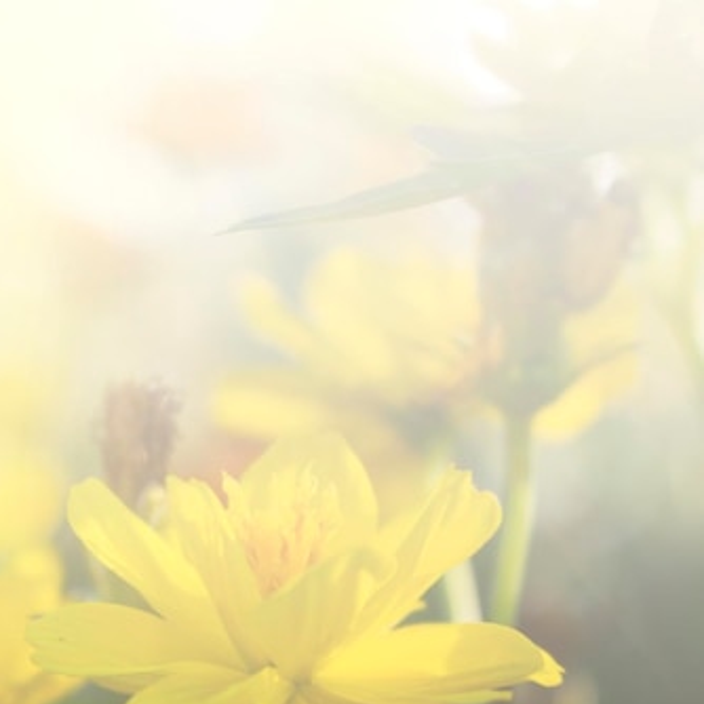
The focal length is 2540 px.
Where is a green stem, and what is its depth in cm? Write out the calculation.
Pixel: (515, 523)
Edge pixels: (504, 624), (523, 418)
Size in the image = √((523 - 504)² + (624 - 418)²) = 207 px
True size ≈ 2.4 cm
Distance from the camera = focal length × true size / size in the image = 2540 × 2.4 / 207 = 29.4 cm
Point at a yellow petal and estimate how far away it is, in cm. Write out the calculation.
Pixel: (435, 667)
Edge pixels: (315, 675), (551, 658)
Size in the image = √((551 - 315)² + (675 - 658)²) = 237 px
True size ≈ 2.3 cm
Distance from the camera = focal length × true size / size in the image = 2540 × 2.3 / 237 = 24.6 cm
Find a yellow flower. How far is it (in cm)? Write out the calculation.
Pixel: (289, 612)
Edge pixels: (32, 624), (559, 667)
Size in the image = √((559 - 32)² + (667 - 624)²) = 529 px
True size ≈ 5.2 cm
Distance from the camera = focal length × true size / size in the image = 2540 × 5.2 / 529 = 25.0 cm
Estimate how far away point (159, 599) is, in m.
0.253
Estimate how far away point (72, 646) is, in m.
0.243
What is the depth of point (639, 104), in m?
0.256
